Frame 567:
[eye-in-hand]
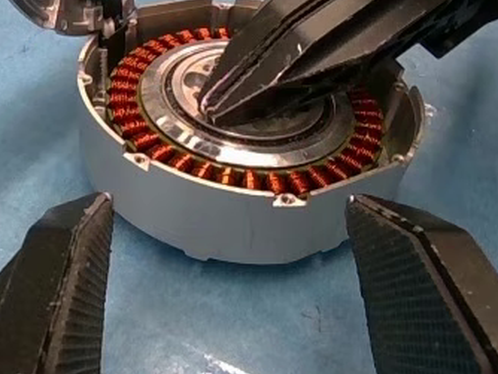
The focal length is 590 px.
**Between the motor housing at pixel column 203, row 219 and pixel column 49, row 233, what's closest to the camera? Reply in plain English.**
Pixel column 49, row 233 is in front.

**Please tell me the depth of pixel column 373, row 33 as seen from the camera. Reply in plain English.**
Roughly 14.8 centimeters.

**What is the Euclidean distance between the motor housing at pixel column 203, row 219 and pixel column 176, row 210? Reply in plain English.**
That's roughly 0.7 centimeters.

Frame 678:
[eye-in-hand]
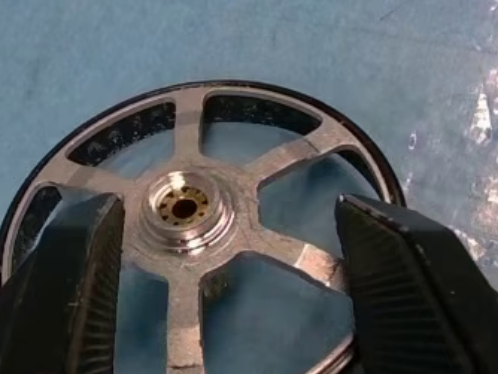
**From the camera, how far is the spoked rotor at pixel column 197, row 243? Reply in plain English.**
Estimated at 12.0 centimeters.

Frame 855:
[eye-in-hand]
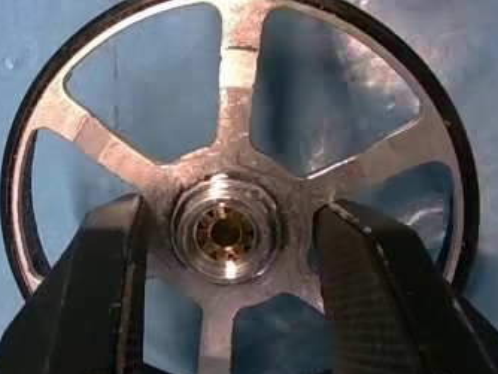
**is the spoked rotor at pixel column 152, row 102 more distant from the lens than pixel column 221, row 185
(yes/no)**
Yes

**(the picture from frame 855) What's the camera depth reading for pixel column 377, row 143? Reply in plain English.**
About 11.8 centimeters.

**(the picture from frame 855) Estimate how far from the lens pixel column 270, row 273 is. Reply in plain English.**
About 11.1 centimeters from the camera.

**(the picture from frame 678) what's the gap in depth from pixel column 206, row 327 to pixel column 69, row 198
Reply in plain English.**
My estimate is 2.5 centimeters.

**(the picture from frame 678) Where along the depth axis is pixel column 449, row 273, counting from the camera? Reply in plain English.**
Depth: 7.7 centimeters.

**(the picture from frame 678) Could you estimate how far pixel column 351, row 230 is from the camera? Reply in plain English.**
Close to 10.7 centimeters.

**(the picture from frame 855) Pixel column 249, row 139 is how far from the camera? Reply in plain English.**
About 11.3 centimeters.

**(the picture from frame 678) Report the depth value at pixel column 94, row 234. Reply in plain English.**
I'd estimate 8.2 centimeters.

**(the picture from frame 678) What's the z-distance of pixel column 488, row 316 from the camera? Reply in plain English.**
About 7.2 centimeters from the camera.

